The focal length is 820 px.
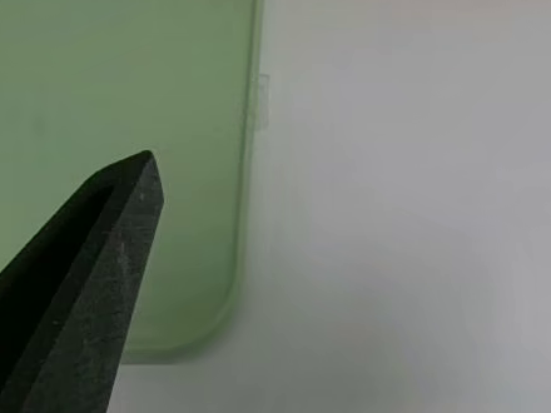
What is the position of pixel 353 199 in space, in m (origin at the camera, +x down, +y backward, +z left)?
(-0.003, -0.374, -0.037)

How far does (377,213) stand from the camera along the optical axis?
369 mm

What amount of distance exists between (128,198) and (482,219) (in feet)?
0.894

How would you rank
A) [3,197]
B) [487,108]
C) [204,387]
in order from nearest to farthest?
[204,387], [487,108], [3,197]

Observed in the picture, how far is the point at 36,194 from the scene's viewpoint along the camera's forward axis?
15.79 inches

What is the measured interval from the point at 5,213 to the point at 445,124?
8.24 inches

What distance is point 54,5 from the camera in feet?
1.442

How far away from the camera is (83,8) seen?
43.6cm

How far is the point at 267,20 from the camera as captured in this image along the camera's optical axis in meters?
0.417

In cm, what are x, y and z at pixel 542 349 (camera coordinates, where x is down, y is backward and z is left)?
(6.1, -33.2, -11.4)

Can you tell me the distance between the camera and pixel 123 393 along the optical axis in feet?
1.179

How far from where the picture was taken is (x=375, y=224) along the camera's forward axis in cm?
36.7

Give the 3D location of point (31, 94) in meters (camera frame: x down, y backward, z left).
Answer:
(-0.055, -0.422, 0.117)

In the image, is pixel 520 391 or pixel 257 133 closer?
pixel 520 391

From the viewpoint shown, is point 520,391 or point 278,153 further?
point 278,153

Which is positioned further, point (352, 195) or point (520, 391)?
point (352, 195)

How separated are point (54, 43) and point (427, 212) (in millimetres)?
209

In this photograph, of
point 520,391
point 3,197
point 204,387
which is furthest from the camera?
point 3,197

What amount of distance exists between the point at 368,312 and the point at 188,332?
3.11 inches

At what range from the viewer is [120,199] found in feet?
0.359

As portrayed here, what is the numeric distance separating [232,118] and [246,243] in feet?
0.213

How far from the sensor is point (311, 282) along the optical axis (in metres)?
0.362

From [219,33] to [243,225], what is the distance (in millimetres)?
106
